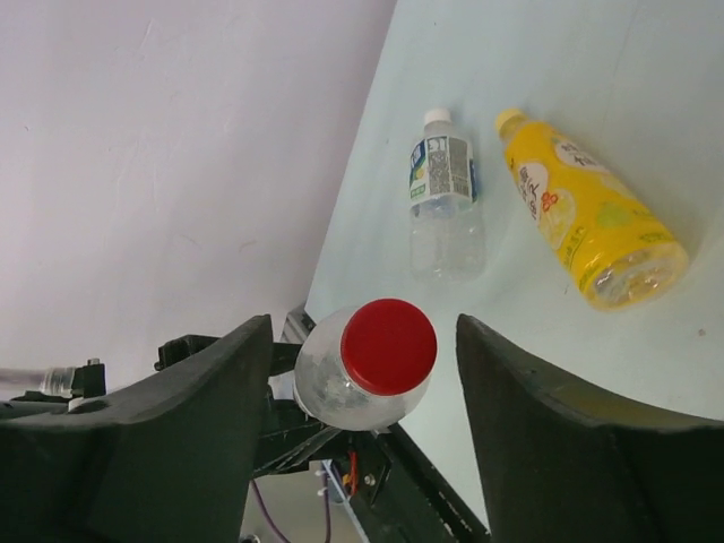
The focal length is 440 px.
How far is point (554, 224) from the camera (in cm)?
32.6
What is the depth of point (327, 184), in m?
0.820
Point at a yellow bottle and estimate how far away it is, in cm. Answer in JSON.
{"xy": [622, 257], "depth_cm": 27.7}
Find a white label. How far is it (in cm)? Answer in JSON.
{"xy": [532, 172], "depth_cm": 35.7}
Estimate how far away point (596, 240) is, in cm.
29.2
